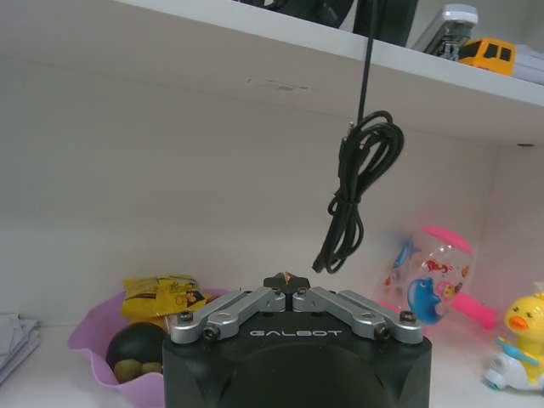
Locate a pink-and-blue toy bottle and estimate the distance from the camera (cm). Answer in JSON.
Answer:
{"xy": [430, 271], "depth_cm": 48.8}

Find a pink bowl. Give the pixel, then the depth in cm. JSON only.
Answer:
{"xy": [88, 340], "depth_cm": 32.8}

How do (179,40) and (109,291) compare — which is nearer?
(179,40)

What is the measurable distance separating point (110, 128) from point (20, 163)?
108mm

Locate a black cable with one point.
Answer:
(358, 187)

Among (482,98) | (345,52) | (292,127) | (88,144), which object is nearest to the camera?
(345,52)

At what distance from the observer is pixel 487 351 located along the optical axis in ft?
1.616

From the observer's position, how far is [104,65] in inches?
13.49

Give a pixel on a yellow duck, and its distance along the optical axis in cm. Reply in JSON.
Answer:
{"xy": [520, 337], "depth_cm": 40.2}

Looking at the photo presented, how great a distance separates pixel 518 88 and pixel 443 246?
0.878 ft

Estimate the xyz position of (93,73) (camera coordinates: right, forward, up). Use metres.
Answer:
(-0.206, 0.385, 0.156)

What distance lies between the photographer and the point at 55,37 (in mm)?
271

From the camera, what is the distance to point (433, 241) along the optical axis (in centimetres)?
51.5

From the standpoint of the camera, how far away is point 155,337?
331mm

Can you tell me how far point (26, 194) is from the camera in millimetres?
391

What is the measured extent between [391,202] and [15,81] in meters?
0.532

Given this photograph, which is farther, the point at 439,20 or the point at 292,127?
the point at 292,127

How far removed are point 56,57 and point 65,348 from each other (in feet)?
1.047

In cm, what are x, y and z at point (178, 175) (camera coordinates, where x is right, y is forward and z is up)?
(-12.0, 43.8, 4.1)

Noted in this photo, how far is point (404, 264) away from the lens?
531 millimetres

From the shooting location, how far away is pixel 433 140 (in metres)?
0.547
